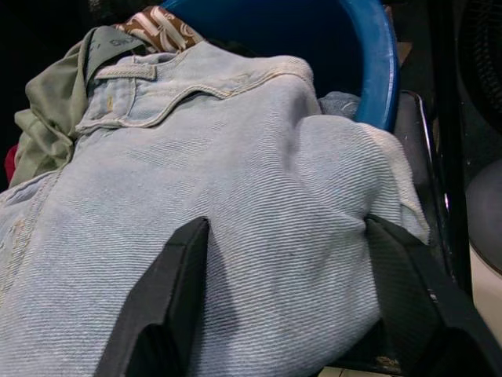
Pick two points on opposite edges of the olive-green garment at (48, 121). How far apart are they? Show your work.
True size ≈ 15.0 cm
Opposite edges: (14, 173), (112, 27)
Size in the image = √((112 - 14)² + (173 - 27)²) = 176 px
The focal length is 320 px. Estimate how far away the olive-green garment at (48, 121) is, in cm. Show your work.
Distance from the camera = focal length × true size / size in the image = 320 × 15.0 / 176 = 27.3 cm
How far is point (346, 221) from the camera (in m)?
0.103
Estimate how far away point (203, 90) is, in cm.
20.5
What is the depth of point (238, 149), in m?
0.132
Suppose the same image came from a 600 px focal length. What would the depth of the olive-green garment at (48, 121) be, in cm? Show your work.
Distance from the camera = focal length × true size / size in the image = 600 × 15.0 / 176 = 51.1 cm
